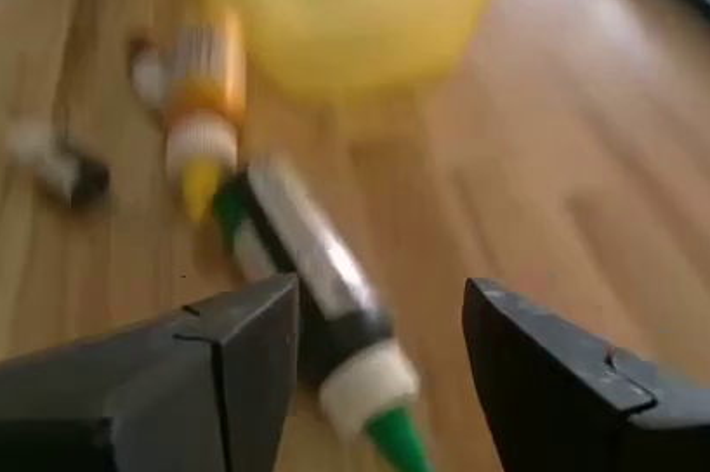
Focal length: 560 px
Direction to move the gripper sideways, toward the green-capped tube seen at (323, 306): left.
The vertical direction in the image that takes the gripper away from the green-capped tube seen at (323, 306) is up.
